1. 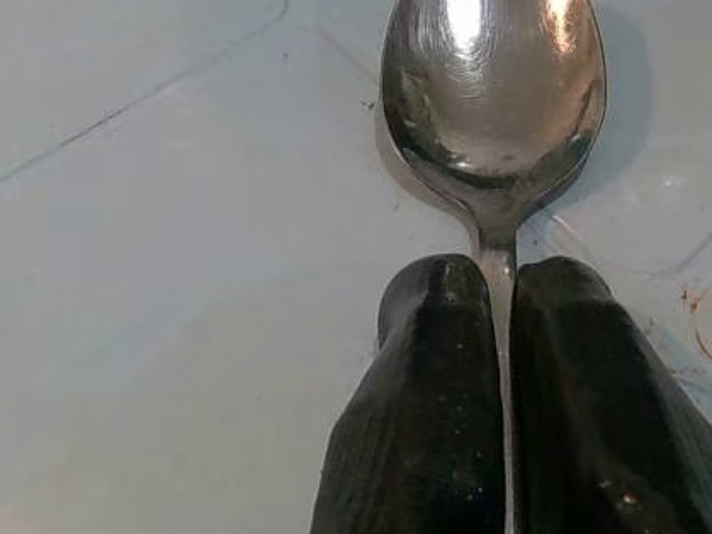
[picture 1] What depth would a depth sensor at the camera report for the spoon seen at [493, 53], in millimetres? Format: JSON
{"estimate_mm": 117}
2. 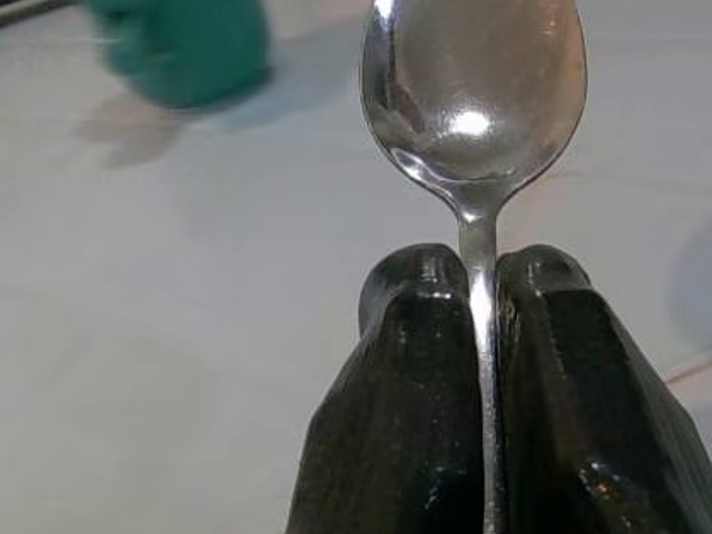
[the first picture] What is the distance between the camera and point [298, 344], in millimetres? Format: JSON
{"estimate_mm": 112}
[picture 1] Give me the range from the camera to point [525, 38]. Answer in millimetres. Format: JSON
{"estimate_mm": 117}
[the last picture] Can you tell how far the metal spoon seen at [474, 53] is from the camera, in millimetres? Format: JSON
{"estimate_mm": 116}
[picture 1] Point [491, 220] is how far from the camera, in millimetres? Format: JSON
{"estimate_mm": 117}
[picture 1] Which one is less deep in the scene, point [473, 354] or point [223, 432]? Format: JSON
{"estimate": "point [473, 354]"}
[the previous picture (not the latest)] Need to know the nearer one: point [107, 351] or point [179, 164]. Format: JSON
{"estimate": "point [107, 351]"}
